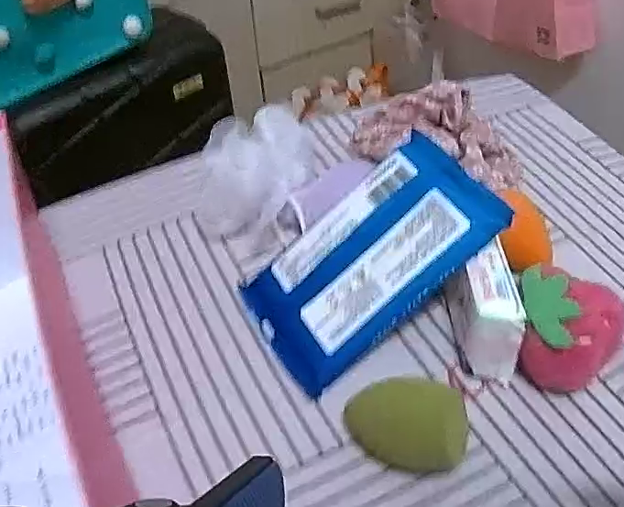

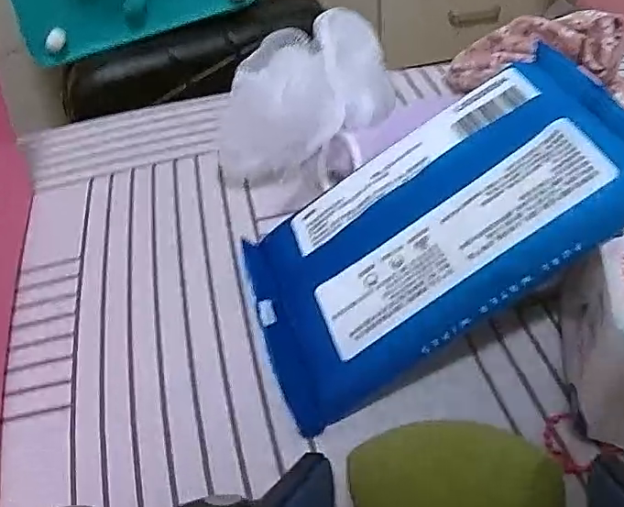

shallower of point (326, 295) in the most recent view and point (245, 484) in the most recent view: Point (245, 484) in the most recent view
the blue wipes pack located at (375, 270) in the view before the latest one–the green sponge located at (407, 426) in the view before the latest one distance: 81 mm
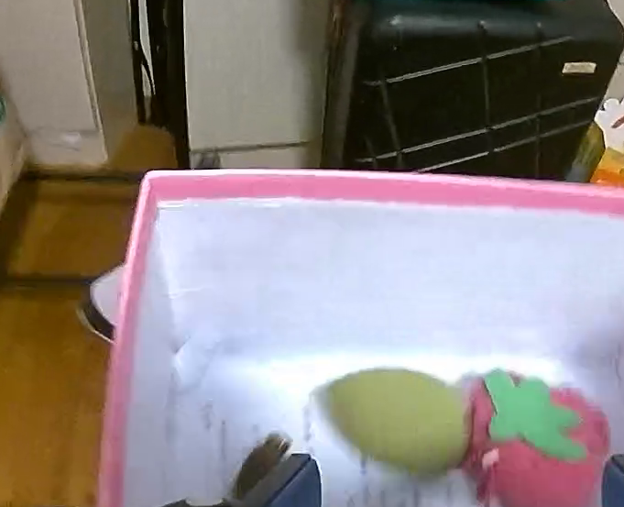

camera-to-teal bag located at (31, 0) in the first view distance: 747 mm
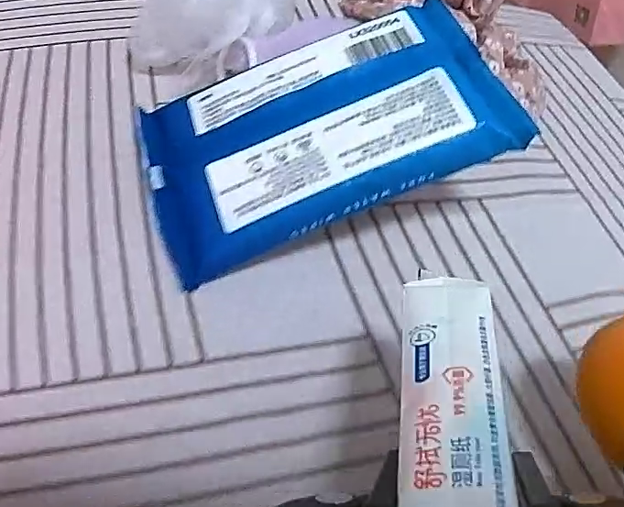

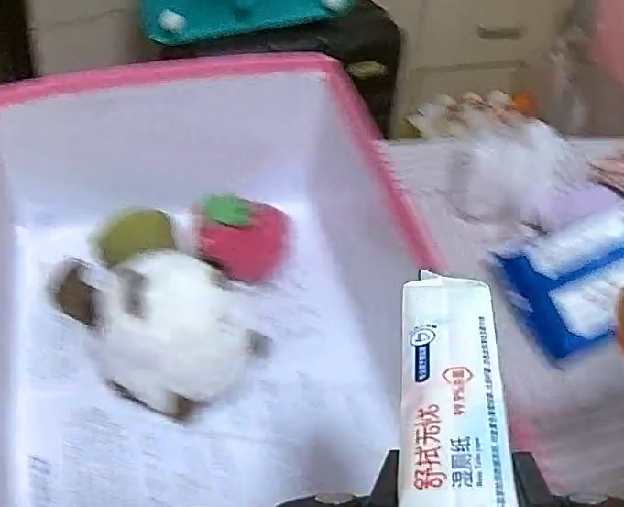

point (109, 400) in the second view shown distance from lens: 202 mm
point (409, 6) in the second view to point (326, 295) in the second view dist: 985 mm
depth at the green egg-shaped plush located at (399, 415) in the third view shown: 244 mm
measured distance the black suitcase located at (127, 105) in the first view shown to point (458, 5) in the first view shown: 547 mm
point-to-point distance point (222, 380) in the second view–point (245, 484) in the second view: 38 mm
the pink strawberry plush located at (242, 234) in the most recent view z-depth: 372 mm
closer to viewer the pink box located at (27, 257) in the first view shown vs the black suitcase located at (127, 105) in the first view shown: The pink box
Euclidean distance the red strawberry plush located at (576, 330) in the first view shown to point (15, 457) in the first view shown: 276 mm
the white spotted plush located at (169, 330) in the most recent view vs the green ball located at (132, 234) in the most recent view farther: The green ball
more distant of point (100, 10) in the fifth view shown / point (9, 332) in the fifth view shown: Point (100, 10) in the fifth view shown
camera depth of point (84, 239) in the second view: 270 mm
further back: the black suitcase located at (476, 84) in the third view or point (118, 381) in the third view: The black suitcase located at (476, 84) in the third view
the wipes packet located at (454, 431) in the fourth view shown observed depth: 123 mm
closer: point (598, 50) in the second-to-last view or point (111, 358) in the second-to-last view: Point (111, 358) in the second-to-last view
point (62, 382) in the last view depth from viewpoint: 339 mm
